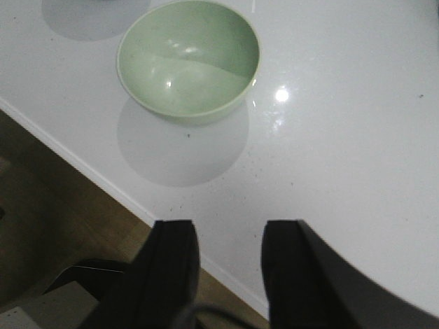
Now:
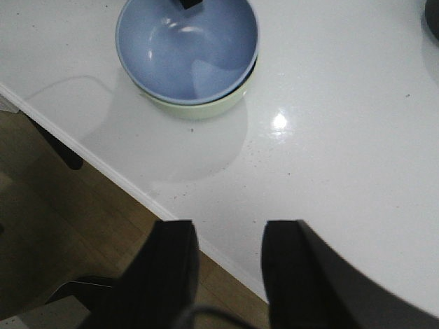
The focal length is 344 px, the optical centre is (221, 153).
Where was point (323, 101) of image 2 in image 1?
[329, 102]
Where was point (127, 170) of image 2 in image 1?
[119, 181]
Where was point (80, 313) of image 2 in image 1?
[84, 302]
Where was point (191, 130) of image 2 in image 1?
[187, 136]
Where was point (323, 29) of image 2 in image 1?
[331, 19]
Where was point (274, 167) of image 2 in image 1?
[276, 177]
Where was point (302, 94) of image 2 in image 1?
[306, 94]
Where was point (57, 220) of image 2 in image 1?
[57, 204]
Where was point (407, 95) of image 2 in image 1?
[420, 96]
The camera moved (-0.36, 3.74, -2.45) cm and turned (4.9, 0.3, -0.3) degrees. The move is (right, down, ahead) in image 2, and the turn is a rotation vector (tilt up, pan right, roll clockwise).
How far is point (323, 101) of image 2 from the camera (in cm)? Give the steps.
In image 1: (329, 102)
Lens distortion: small
With the camera's turn undone = (329, 102) rotated by (-4.9, -0.3, 0.3) degrees = (326, 132)
Shift in y = 132 - 101 = 31 px
Pixels from centre = 132 - 153 = -21 px
Depth = (focal length * move down - pixels from centre * move ahead) / shift = (344 * 3.74 - (-21) * (-2.45)) / 31 = (1286.56 - 51.45) / 31 = 1235.11 / 31 = 39.8 cm
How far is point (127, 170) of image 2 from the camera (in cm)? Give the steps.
In image 1: (119, 181)
Lens distortion: small
With the camera's turn undone = (119, 181) rotated by (-4.9, -0.3, 0.3) degrees = (116, 210)
Shift in y = 210 - 170 = 40 px
Pixels from centre = 210 - 153 = 57 px
Depth = (focal length * move down - pixels from centre * move ahead) / shift = (344 * 3.74 - 57 * (-2.45)) / 40 = (1286.56 - (-139.65)) / 40 = 1426.21 / 40 = 35.7 cm
